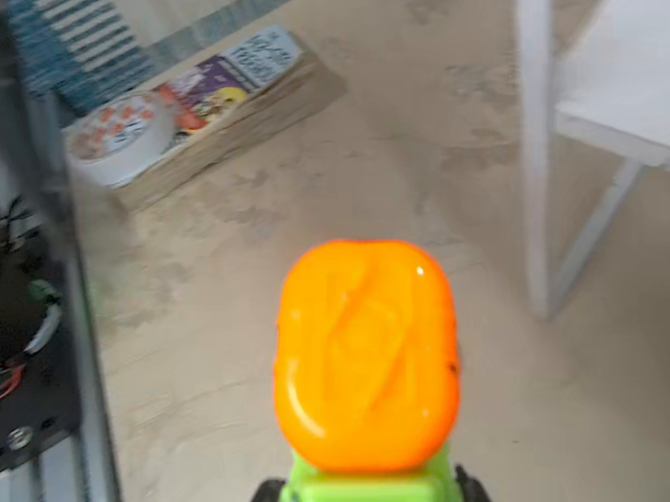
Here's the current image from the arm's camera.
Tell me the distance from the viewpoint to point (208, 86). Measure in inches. It's 20.4 inches away.
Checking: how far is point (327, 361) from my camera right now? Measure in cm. Estimated at 7.2 centimeters.
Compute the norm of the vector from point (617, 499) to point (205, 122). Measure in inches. roughly 15.6 inches
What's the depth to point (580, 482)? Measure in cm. Around 27.8 centimeters.
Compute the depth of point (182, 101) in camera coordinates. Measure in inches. Somewhere near 20.4 inches.
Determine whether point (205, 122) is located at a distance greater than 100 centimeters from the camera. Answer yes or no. No
